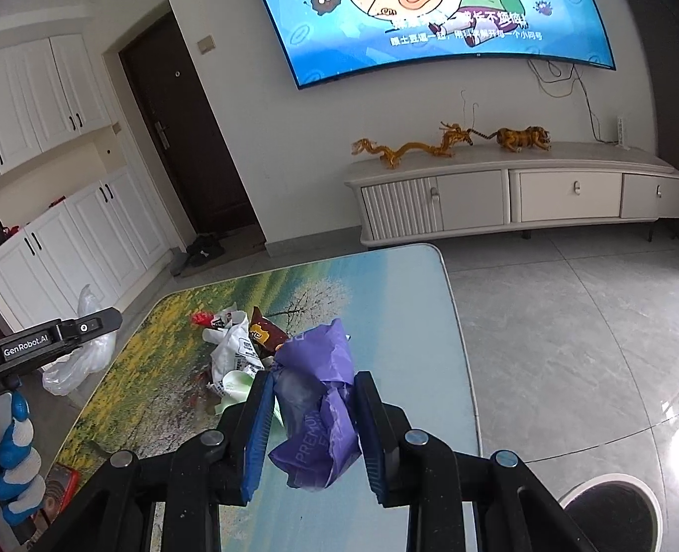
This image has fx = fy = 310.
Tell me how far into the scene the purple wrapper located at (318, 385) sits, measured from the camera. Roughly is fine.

0.10 m

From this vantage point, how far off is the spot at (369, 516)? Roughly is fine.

0.18 m

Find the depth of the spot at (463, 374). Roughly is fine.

0.26 m

